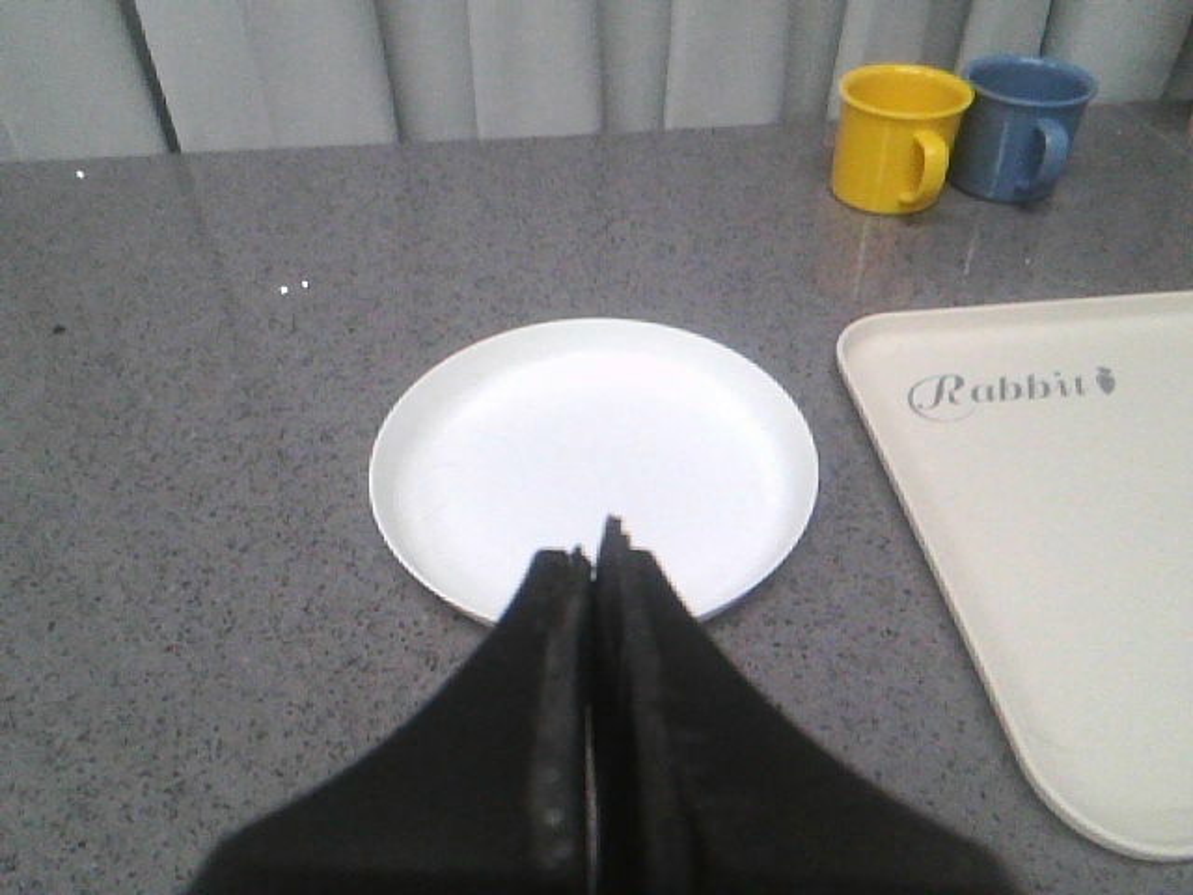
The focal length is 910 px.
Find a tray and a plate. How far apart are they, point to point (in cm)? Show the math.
Tray: pixel (1029, 427), depth ≈ 40.9 cm
Plate: pixel (556, 427), depth ≈ 42.4 cm
Offset across the image ≈ 21.1 cm
Depth offset = 42.4 - 40.9 = 1.5 cm
Distance = √(offset across the image² + depth offset²) = √(21.1² + 1.5²) = 21.2 cm
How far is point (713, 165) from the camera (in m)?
0.624
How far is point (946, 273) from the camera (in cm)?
51.3
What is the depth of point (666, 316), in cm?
49.2
